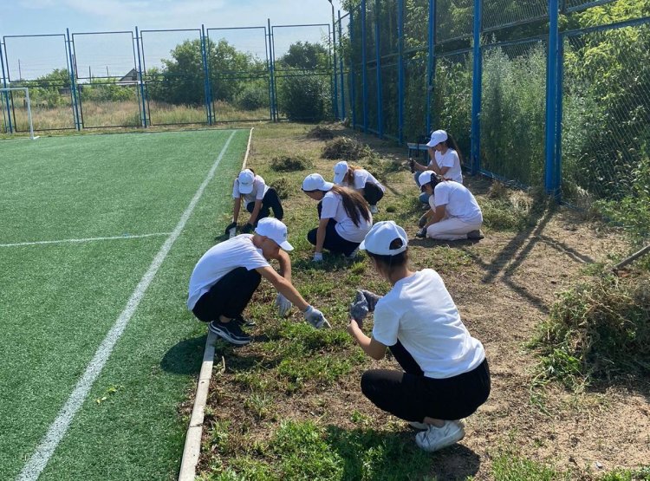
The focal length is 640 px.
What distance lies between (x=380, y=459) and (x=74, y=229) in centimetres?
711

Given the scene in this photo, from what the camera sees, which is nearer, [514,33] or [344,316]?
[344,316]

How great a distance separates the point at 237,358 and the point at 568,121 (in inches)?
268

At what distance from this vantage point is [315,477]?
10.8 feet

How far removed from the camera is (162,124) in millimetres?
33031

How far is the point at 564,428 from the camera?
367cm

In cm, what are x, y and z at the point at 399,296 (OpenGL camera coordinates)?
(38, -29, -328)

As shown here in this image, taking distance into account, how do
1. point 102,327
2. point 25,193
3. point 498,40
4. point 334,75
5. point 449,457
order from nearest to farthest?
point 449,457 → point 102,327 → point 25,193 → point 498,40 → point 334,75

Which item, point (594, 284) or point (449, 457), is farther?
point (594, 284)

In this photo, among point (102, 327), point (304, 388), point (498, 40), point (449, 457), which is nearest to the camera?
point (449, 457)

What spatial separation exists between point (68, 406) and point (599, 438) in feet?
10.6

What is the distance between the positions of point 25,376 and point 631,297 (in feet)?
14.1

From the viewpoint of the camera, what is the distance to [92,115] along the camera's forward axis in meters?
34.0

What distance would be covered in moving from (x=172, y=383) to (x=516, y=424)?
2.26 meters

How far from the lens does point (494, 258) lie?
23.1 feet

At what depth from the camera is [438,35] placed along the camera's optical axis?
568 inches

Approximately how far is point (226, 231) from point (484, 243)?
3.38 m

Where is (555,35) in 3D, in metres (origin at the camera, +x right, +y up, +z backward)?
(3.25, 2.88, -9.02)

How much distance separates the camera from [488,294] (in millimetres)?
5926

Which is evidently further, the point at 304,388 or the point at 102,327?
the point at 102,327

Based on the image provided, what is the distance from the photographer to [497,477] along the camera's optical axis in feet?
10.5

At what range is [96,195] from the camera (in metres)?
12.2

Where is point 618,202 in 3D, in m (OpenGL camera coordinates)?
(3.74, 0.49, -8.18)
